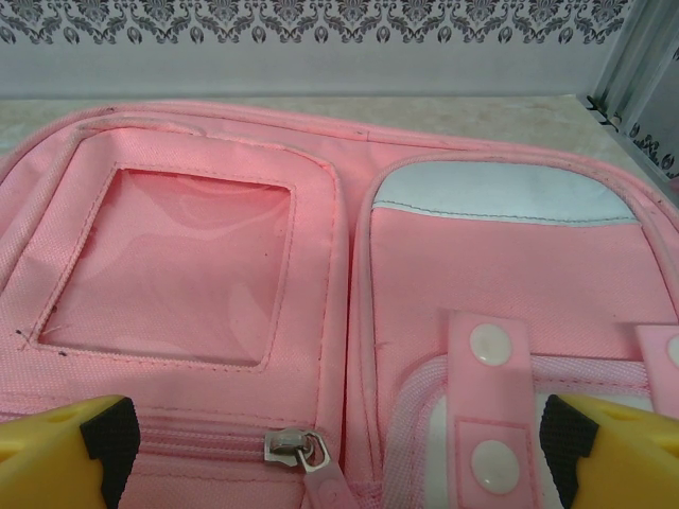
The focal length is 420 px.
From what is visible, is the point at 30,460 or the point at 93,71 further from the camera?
the point at 93,71

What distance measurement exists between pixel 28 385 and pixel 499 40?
1.477 feet

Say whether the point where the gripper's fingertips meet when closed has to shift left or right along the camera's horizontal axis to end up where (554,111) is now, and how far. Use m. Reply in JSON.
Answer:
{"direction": "right", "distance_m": 0.216}

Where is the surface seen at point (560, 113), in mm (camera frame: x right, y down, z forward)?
(222, -146, 416)

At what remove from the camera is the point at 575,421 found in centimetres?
8.2

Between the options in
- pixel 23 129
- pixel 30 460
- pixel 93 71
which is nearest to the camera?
pixel 30 460

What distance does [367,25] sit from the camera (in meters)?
0.391

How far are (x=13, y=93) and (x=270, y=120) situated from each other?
1.165 feet

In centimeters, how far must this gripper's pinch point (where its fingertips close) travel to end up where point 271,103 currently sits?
37.3

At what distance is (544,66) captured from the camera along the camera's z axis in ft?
1.377

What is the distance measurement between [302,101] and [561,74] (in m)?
0.268

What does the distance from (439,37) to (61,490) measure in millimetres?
439

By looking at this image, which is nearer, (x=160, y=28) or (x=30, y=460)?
(x=30, y=460)

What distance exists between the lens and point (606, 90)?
43.3 cm

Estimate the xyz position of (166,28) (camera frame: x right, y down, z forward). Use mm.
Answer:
(-163, -217, 387)

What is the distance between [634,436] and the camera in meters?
0.069

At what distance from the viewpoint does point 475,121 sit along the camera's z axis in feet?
1.297

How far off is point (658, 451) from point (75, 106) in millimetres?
475

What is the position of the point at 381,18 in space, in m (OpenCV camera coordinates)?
(0.039, -0.225, 0.387)

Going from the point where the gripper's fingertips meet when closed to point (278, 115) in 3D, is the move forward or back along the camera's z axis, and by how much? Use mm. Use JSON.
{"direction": "forward", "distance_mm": 146}

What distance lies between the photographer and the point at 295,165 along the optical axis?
0.670 ft

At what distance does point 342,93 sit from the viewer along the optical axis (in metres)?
0.428

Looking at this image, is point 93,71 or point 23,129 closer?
point 23,129

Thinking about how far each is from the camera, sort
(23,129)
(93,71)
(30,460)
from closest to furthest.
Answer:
(30,460) → (23,129) → (93,71)

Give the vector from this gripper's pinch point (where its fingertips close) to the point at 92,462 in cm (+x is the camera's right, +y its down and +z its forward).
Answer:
(-4.8, 0.4, -1.4)

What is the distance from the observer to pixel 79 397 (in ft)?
0.443

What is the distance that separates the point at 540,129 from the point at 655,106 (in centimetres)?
11.7
